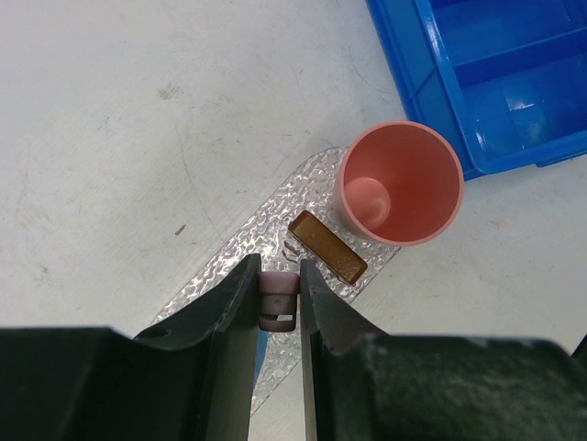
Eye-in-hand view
(1) Give me the depth of the counter near [110, 138].
[A] 0.330 metres [B] 0.650 metres [C] 0.167 metres
Solution: [A]
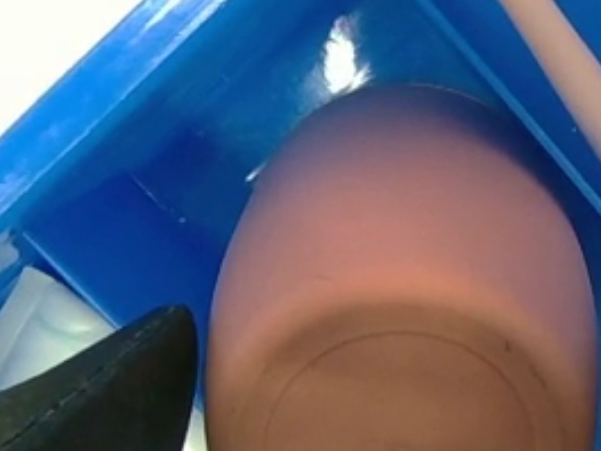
(2) Give me the depth of the pink cup near [402, 402].
[A] 1.108 metres [B] 0.248 metres [C] 0.524 metres [D] 0.117 metres
Solution: [D]
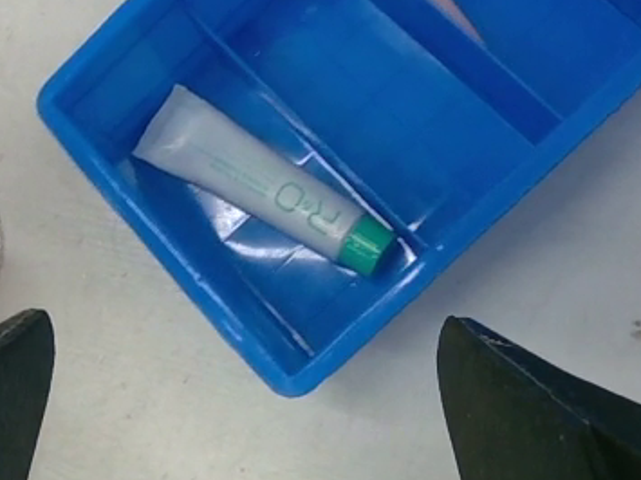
(3) Give me the depth of the blue bin near [134, 145].
[A] 0.908 metres [B] 0.612 metres [C] 0.413 metres
Solution: [C]
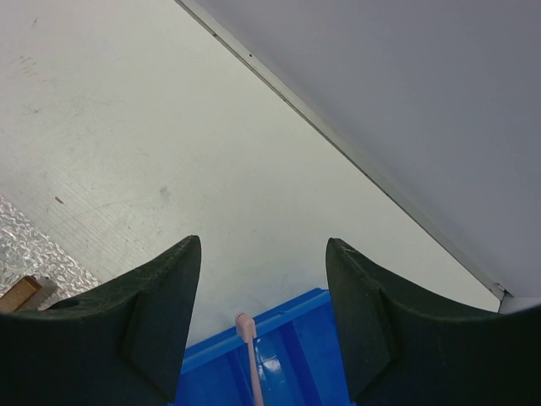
(4) Give me the depth of the blue bin near [296, 338].
[A] 0.882 metres [B] 0.435 metres [C] 1.788 metres
Solution: [B]
